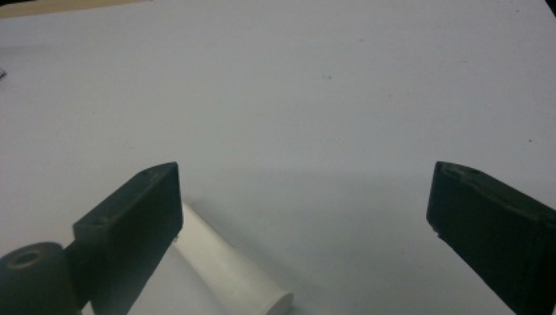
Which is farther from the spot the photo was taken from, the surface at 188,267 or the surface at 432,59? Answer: surface at 432,59
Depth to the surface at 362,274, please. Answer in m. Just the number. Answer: 0.139
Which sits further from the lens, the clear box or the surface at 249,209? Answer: Not in frame.
